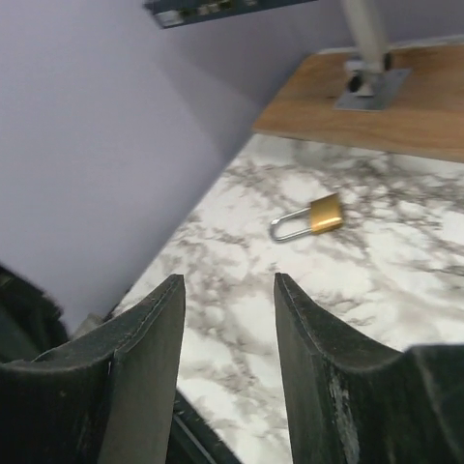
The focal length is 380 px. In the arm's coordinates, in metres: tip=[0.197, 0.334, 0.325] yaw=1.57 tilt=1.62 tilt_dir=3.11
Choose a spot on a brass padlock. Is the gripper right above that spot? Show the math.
Brass padlock: at (326, 212)
Spot straight below the gripper: (412, 455)
Offset right in the picture: about -0.021 m
Offset up in the picture: about 0.304 m
Picture right, in the arm's axes = (cos(yaw), sin(yaw)) = (cos(1.57), sin(1.57)) = (0.001, 1.000)
Picture up, in the arm's axes = (-sin(yaw), cos(yaw)) = (-1.000, 0.001)
Move = offset right * picture right + offset up * picture up = -0.021 * (0.001, 1.000) + 0.304 * (-1.000, 0.001) = (-0.304, -0.021) m
Target = tip + move = (0.197, 0.334) + (-0.304, -0.021) = (-0.107, 0.313) m
Length of the move = sqrt((-0.304)^2 + (-0.021)^2) = 0.305 m
Lined up (within 0.02 m)? 0.305 >= 0.02, so no
